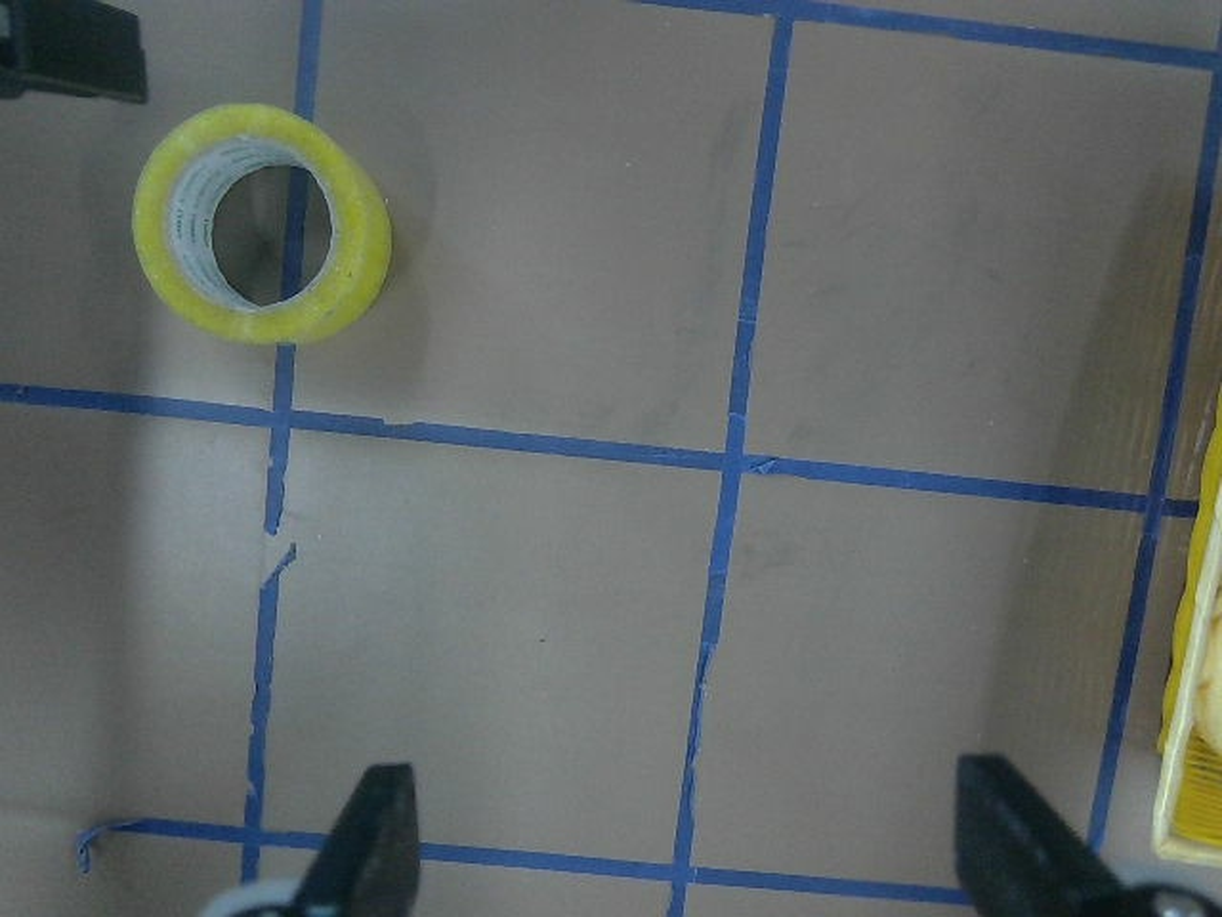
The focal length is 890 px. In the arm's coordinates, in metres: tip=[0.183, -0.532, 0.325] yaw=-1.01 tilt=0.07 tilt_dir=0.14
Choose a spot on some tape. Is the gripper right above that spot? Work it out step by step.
Tape: pixel (231, 142)
Spot straight below the gripper: (625, 542)
Gap right in the image ≈ -0.185 m
Gap up in the image ≈ 0.204 m
Image right, in the arm's axes = (cos(yaw), sin(yaw)) = (cos(-1.01), sin(-1.01)) = (0.532, -0.847)
Image up, in the arm's axes = (-sin(yaw), cos(yaw)) = (0.847, 0.532)
Move = gap right * image right + gap up * image up = -0.185 * (0.532, -0.847) + 0.204 * (0.847, 0.532) = (0.074, 0.265) m
Goal = tip + move = (0.183, -0.532) + (0.074, 0.265) = (0.257, -0.267) m
Distance to move = sqrt(0.074^2 + 0.265^2) = 0.275 m
Lined up (within 0.02 m)? 0.275 >= 0.02, so no
